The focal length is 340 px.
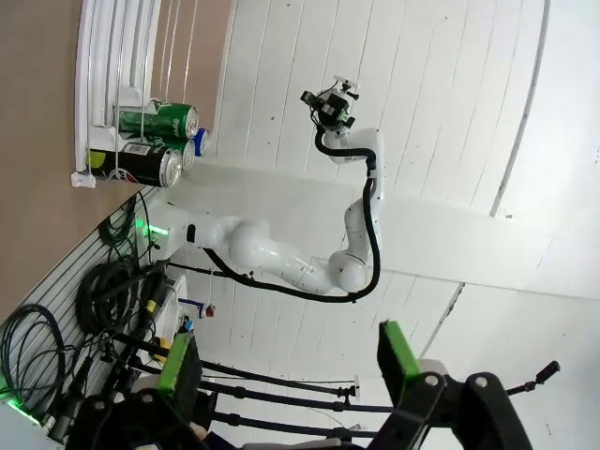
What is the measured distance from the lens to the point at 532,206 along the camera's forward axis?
2.037m

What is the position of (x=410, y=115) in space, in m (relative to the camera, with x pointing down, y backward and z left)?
(-0.686, -1.906, -0.668)

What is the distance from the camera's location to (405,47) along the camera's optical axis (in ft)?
5.642

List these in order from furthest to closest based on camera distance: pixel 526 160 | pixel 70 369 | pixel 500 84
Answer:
1. pixel 526 160
2. pixel 500 84
3. pixel 70 369

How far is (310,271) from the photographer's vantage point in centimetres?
101.5

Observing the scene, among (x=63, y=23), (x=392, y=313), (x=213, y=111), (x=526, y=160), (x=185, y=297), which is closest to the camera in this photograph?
(x=63, y=23)

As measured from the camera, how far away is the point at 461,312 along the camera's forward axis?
2423 mm

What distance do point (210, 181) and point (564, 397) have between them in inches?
163.89

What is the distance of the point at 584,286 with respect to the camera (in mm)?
2261

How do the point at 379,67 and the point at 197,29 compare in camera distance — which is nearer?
the point at 197,29

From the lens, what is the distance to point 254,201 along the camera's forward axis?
219.0 cm

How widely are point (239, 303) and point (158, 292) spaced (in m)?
1.427

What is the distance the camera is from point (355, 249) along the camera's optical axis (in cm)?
101.8

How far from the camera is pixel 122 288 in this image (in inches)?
32.32

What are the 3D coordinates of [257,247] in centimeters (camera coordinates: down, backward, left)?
(5.3, -96.2, 12.0)

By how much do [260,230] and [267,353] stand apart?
2042 millimetres

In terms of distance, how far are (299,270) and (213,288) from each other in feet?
5.306

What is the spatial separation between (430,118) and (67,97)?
1.971 metres

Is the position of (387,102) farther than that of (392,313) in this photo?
No

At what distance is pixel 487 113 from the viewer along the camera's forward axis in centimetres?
183.2

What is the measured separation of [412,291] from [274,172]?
1.302 m

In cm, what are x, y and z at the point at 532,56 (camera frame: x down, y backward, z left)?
(-111.4, -161.8, -150.5)
